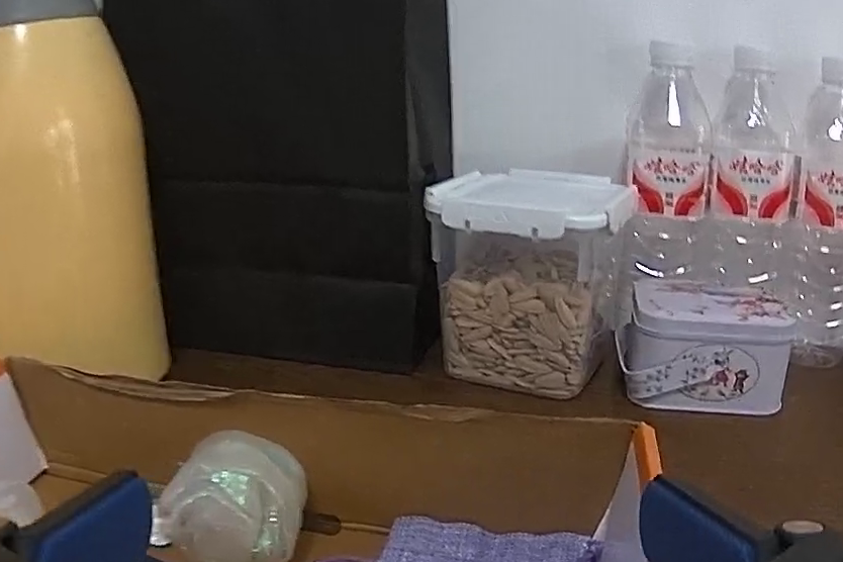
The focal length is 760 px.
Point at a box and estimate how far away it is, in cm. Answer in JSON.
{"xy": [524, 244], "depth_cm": 44.1}
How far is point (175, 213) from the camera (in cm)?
53.8
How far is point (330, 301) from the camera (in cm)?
51.3
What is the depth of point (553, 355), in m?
0.457
